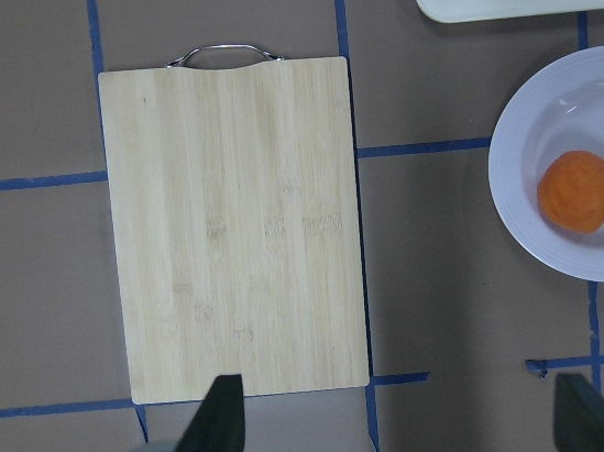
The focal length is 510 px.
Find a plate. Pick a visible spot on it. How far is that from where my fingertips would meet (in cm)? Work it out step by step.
Where the fingertips would meet: at (394, 386), depth ≈ 16.0 cm
Plate: at (513, 196), depth ≈ 50.1 cm
Ahead = object depth − fingertip depth = 50.1 − 16.0 = 34.1 cm
Right of the fingertips ≈ 14.2 cm
Down from the fingertips ≈ -6.4 cm
Distance = √(ahead² + right² + down²) = √(34.1² + 14.2² + (-6.4)²) = 37.5 cm
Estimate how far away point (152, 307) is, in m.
0.51
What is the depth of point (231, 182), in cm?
50.6
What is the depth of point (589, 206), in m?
0.48
